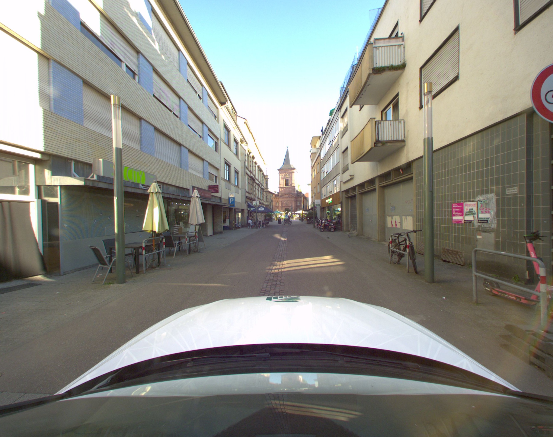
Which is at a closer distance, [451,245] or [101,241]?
[451,245]

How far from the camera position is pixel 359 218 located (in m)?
15.3

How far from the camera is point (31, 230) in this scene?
5.38 metres

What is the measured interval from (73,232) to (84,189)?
1.32 m

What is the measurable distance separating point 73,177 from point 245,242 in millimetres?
8291

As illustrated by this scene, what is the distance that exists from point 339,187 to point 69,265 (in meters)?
18.9

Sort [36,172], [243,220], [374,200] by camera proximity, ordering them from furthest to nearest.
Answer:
[243,220] > [374,200] > [36,172]

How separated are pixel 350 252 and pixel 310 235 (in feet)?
26.3

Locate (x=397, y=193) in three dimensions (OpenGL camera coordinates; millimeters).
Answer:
(5896, 1186, -10400)

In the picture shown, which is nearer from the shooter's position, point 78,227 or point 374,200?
point 78,227

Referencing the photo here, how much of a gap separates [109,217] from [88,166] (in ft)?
5.74

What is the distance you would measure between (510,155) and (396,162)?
4901 millimetres

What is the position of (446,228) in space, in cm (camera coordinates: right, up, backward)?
(532, -36, -663)

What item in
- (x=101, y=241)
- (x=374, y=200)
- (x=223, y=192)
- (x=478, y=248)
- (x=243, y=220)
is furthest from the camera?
(x=243, y=220)

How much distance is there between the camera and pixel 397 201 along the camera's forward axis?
10.5m

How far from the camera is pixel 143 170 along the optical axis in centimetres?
897

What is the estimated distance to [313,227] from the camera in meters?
26.0

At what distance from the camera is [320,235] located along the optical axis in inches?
644

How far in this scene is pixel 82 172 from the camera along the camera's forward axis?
21.0 feet

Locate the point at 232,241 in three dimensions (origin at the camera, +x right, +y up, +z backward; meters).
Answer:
(-3.05, -1.51, -13.27)

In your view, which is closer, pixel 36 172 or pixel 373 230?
pixel 36 172

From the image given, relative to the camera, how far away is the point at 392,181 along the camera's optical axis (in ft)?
33.5

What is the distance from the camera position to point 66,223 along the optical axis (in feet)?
19.0
